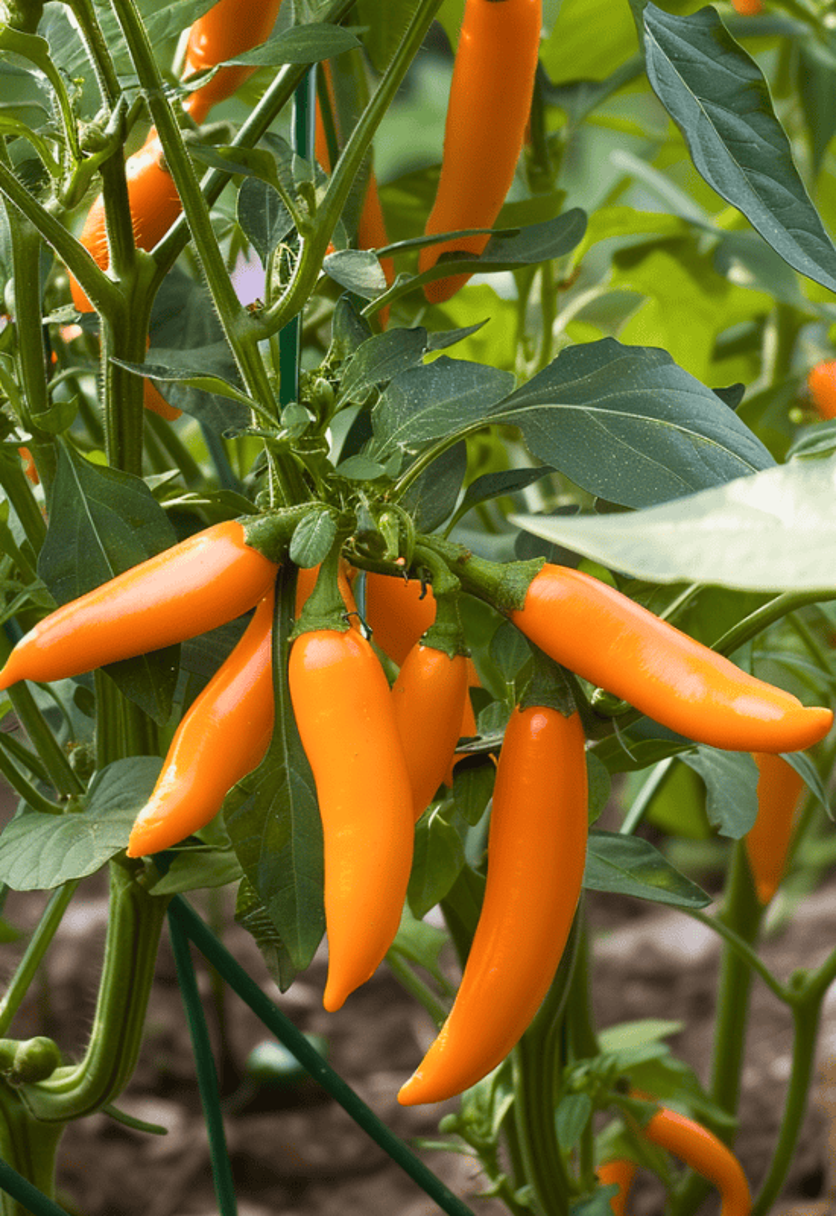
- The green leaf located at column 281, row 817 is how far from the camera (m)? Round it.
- 0.51 m
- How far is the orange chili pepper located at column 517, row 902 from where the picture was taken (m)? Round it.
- 0.49 m
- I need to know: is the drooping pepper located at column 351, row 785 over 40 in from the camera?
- nope
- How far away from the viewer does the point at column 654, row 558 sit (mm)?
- 362 mm
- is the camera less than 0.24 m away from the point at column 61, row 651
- nope
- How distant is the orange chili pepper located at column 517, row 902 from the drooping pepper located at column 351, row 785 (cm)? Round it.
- 6 cm
